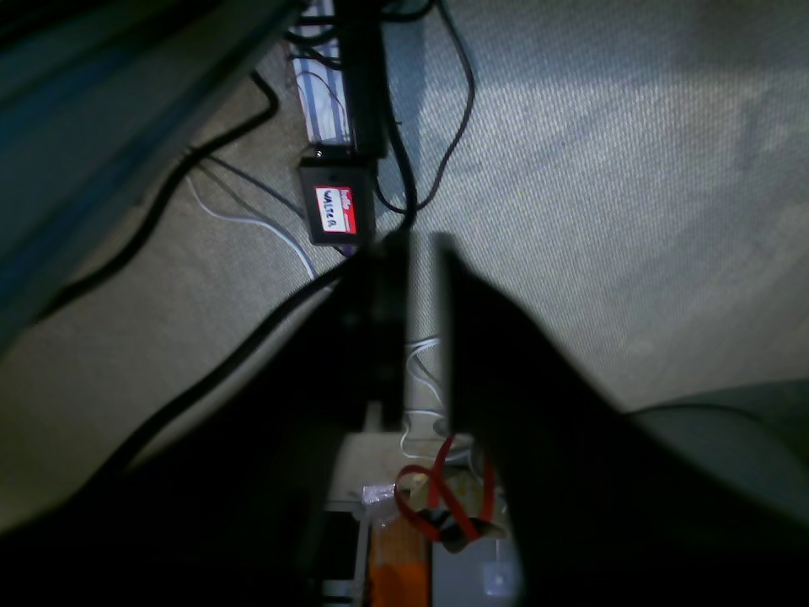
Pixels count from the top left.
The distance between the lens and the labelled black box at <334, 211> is 683mm.
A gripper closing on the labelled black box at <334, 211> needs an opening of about 103mm.
